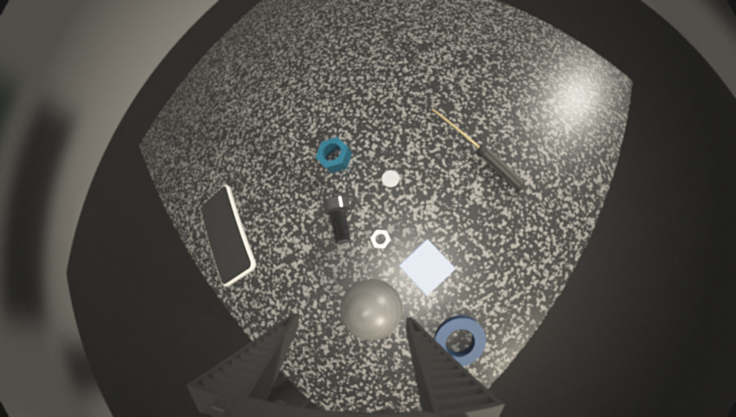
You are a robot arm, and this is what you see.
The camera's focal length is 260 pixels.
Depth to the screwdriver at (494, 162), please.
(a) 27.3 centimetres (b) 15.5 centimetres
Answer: a
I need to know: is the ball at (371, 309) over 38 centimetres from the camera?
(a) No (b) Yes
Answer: a
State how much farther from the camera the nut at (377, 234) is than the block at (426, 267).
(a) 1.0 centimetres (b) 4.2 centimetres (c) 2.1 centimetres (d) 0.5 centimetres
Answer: b
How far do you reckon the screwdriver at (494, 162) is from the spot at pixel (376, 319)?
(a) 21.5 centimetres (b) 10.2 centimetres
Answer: a
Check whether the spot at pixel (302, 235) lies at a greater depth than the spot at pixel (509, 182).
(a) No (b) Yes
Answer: b
